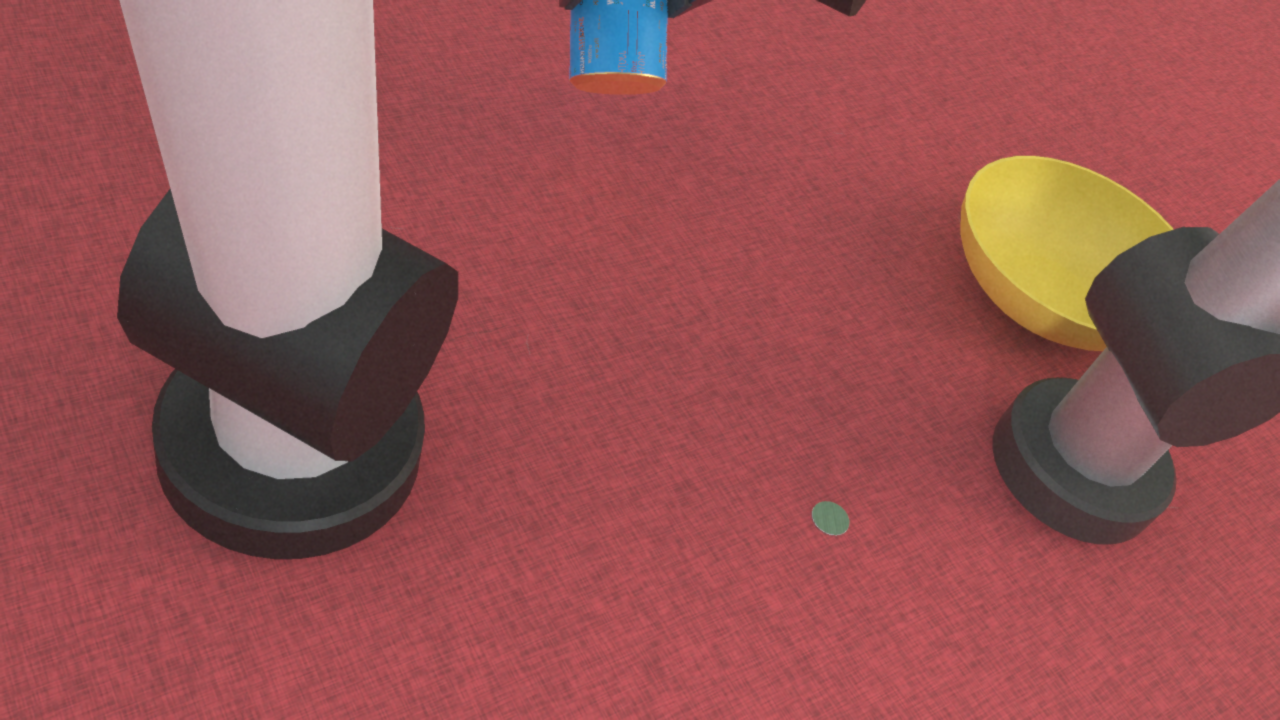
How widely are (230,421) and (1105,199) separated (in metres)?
0.687

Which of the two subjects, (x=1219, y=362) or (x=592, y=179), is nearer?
(x=1219, y=362)

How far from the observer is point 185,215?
464mm

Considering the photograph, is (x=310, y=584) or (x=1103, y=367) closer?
(x=310, y=584)

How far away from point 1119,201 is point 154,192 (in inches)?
28.00

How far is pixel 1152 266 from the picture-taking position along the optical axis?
0.672 meters

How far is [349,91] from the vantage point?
1.362 ft

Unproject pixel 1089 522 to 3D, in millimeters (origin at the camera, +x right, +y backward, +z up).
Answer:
(282, -735, -102)

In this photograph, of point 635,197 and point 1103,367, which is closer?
point 1103,367

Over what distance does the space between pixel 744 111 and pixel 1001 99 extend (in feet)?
0.880

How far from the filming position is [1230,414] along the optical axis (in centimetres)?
66.8

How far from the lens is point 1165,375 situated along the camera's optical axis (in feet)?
2.129

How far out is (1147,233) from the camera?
3.002 feet

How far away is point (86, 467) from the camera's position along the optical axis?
2.037ft

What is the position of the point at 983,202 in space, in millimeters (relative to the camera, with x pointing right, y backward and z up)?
(267, -912, 122)

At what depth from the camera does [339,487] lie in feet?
2.000

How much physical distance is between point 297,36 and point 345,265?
0.436ft
